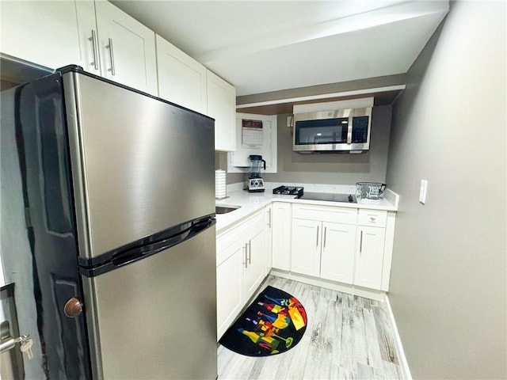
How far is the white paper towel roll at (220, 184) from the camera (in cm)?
224.8
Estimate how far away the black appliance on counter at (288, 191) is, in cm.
260.8
